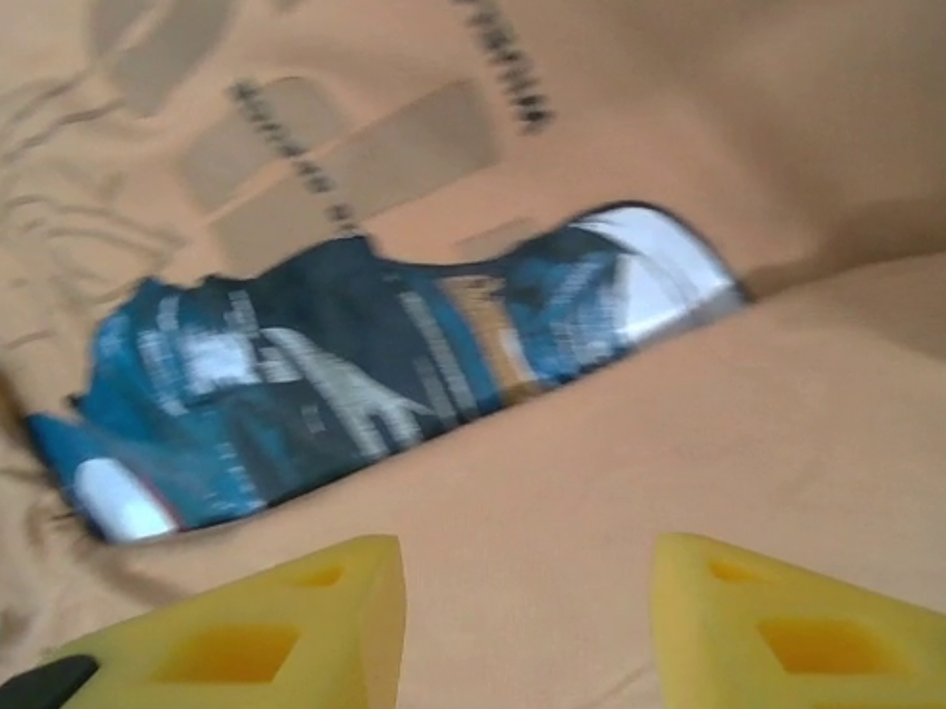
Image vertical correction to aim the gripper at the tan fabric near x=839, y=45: Up
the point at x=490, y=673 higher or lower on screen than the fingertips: Lower
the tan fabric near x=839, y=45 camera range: 11.1 cm
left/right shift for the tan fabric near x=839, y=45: 4.7 cm right
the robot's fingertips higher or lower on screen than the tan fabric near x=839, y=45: Lower
